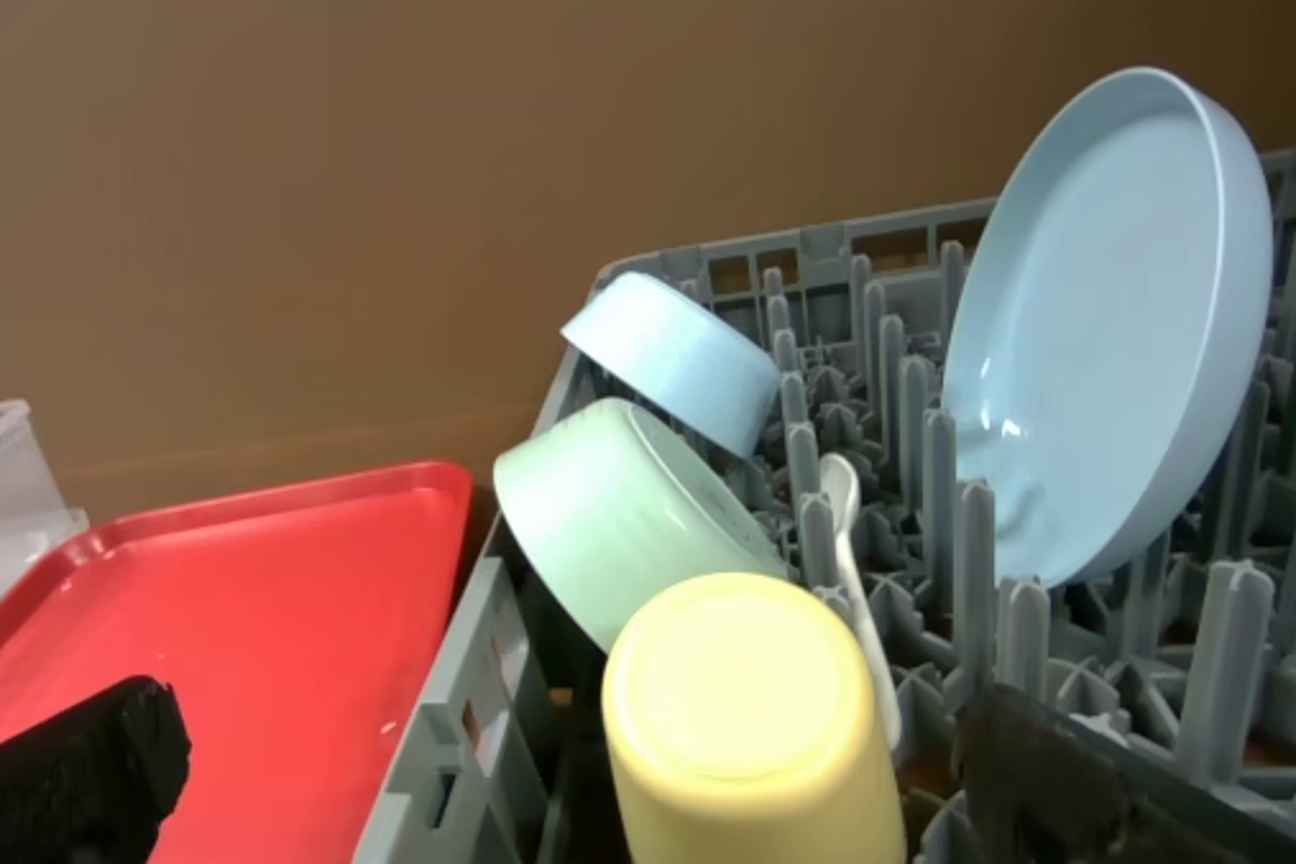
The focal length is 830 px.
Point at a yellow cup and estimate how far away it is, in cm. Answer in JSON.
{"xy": [747, 747], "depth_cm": 15.9}
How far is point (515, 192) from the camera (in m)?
0.572
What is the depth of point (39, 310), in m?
0.660
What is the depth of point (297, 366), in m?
0.656
